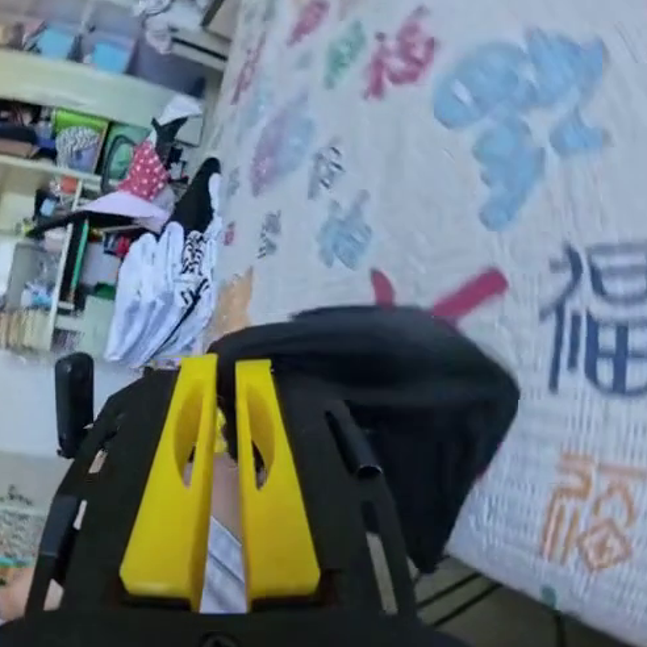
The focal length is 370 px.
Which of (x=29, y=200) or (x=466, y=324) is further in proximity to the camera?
(x=29, y=200)

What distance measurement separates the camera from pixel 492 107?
0.259m

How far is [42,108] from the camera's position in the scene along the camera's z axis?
1.818 metres

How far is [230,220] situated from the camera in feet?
2.266

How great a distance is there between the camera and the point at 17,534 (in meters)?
1.216

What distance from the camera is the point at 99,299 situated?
2.131 meters

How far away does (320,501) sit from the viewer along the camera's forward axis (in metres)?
0.072

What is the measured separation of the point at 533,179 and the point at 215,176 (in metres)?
0.704

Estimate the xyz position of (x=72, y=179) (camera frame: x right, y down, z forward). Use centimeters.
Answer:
(-158.5, -101.8, 197.4)

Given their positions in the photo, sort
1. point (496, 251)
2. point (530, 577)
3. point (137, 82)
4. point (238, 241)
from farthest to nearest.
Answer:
point (137, 82)
point (238, 241)
point (496, 251)
point (530, 577)

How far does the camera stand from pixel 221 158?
0.821m

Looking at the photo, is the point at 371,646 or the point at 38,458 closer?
the point at 371,646

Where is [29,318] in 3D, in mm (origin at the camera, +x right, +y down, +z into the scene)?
(-1806, -77, 1808)

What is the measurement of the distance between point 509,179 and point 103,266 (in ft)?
8.828

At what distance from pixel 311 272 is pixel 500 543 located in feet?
1.083

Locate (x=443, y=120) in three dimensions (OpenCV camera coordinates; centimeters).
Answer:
(11.2, -17.5, 29.8)

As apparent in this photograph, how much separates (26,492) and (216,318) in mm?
2187

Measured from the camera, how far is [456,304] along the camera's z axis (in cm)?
26.9

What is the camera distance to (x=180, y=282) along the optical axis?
64.3 cm

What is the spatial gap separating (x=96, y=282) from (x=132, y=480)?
8.892 feet

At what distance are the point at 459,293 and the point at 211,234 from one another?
0.587 m

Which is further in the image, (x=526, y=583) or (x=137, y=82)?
(x=137, y=82)

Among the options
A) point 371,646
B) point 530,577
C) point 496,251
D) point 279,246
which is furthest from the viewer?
point 279,246
